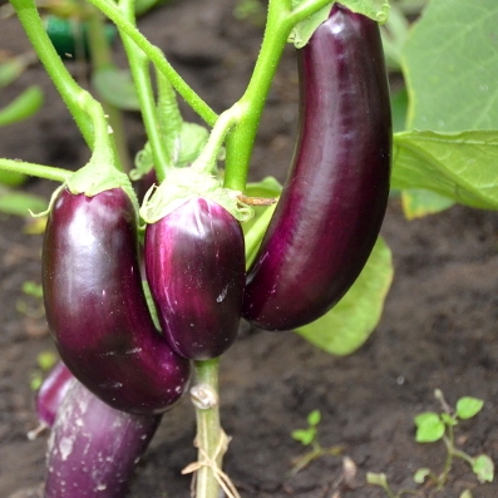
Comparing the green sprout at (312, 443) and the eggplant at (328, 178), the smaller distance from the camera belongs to the eggplant.
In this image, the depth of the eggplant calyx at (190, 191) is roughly 633 millimeters.
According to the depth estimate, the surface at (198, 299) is 638 millimeters from the camera.
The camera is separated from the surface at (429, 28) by 809 millimeters.
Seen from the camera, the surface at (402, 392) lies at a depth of 837 millimeters.
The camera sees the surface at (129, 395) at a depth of 677 millimeters.
